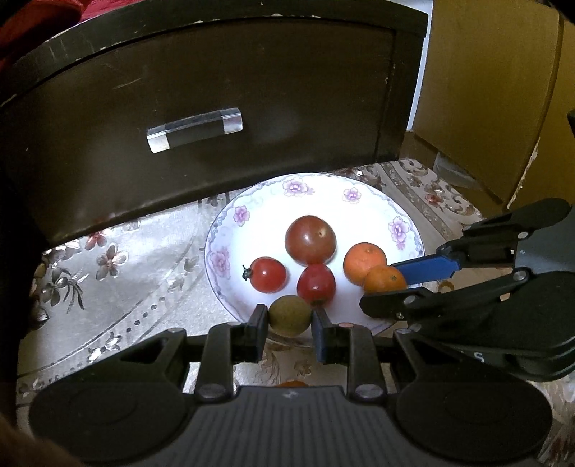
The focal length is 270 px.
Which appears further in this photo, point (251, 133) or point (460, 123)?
point (460, 123)

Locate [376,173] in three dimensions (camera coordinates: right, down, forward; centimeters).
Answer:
(11.3, -9.7, 32.6)

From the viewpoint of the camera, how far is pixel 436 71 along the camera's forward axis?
618mm

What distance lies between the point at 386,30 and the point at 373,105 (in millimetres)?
100

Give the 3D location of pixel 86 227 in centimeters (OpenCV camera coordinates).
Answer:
(-24.2, -2.5, 25.3)

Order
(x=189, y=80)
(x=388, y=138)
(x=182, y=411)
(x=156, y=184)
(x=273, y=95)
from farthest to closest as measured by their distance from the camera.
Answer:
(x=388, y=138) → (x=156, y=184) → (x=273, y=95) → (x=189, y=80) → (x=182, y=411)

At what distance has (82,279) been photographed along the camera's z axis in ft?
0.725

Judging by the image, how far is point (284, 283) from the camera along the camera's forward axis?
209 mm

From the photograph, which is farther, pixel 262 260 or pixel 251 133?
pixel 251 133

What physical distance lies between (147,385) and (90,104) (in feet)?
0.807

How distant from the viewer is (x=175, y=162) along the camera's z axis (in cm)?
25.0

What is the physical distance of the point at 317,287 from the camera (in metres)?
0.191

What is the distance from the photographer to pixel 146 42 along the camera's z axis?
0.151 meters

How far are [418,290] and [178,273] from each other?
7.87 inches

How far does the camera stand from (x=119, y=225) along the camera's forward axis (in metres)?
0.261

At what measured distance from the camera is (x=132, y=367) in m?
0.061

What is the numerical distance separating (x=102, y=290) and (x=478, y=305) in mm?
295

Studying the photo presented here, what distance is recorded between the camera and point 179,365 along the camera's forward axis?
0.256ft

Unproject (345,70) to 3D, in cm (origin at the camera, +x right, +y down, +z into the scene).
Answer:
(6.0, -19.1, 23.7)

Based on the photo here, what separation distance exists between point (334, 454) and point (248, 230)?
223 mm

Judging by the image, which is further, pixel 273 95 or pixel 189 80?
pixel 273 95

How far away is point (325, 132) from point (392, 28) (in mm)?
156

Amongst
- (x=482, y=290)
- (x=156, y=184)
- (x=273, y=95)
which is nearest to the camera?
(x=482, y=290)
